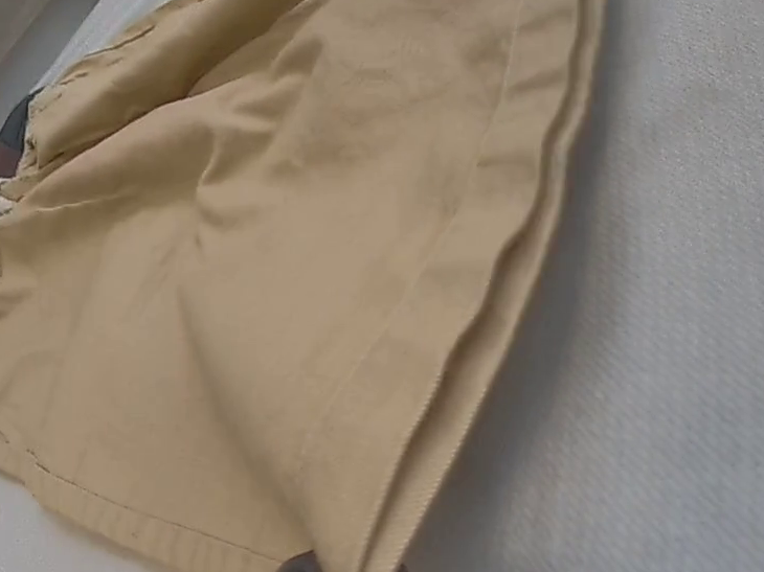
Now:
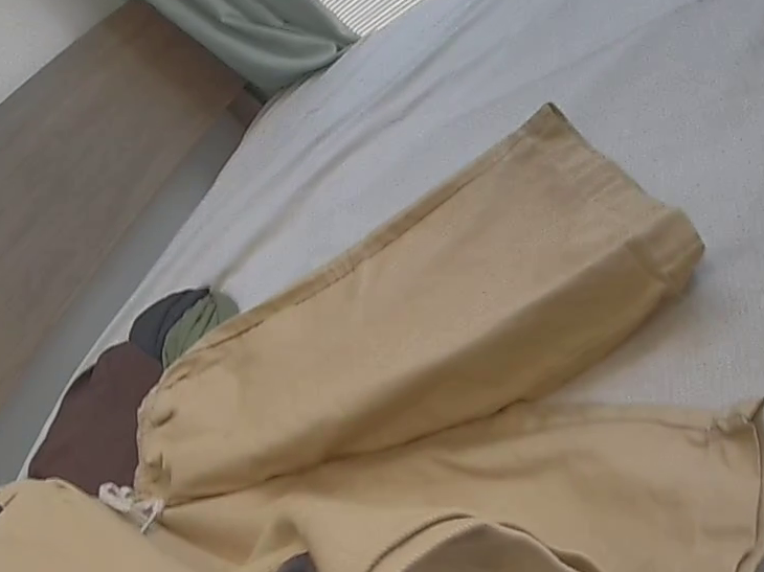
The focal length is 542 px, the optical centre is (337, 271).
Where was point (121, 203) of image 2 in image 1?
[4, 28]
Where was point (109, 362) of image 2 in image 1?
out of view
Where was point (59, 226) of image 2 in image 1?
out of view
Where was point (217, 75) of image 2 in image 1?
out of view
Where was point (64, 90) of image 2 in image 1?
out of view
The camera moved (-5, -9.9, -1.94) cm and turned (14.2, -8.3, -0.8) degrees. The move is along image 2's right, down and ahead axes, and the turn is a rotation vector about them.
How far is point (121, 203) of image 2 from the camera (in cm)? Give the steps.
Same point in image 1: (4, 28)
Lens distortion: too large to triangulate
Depth ≈ 116.1 cm
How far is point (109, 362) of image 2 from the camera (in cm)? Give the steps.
Same point in image 1: out of view, so can't triangulate
Depth ≈ 65.8 cm
